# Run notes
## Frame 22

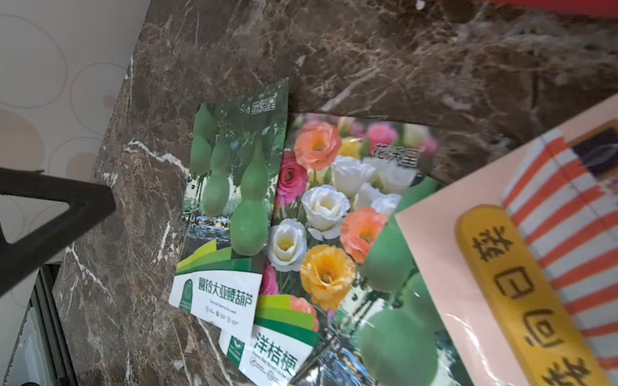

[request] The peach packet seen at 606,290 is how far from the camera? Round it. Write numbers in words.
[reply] thirteen centimetres
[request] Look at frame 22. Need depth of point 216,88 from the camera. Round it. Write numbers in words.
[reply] thirty centimetres
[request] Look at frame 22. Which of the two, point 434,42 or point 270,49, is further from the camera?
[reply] point 270,49
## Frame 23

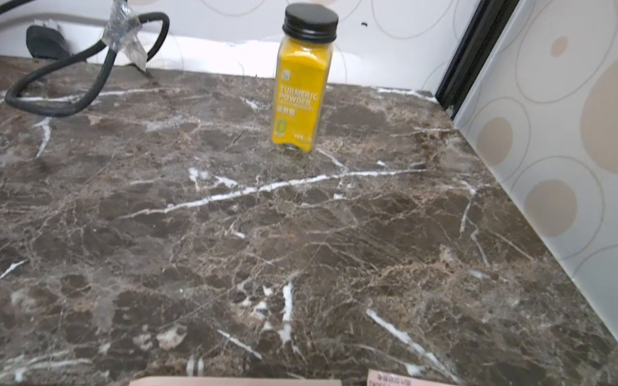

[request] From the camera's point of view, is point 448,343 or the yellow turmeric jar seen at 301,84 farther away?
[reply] the yellow turmeric jar seen at 301,84
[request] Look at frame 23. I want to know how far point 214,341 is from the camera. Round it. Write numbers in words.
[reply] eighteen centimetres
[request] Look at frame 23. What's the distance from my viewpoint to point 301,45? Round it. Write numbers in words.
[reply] twenty-six centimetres
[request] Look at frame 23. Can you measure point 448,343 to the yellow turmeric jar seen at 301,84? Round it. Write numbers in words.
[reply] twenty-one centimetres
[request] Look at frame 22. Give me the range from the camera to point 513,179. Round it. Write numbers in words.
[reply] fifteen centimetres
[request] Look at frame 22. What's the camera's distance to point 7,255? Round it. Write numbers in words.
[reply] fourteen centimetres
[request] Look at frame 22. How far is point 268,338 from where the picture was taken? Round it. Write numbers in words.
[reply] twenty-one centimetres
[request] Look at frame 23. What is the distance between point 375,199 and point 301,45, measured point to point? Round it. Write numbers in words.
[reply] thirteen centimetres
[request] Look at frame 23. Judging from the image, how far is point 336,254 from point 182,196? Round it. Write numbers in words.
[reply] thirteen centimetres
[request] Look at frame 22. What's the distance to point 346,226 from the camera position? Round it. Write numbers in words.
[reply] twenty centimetres
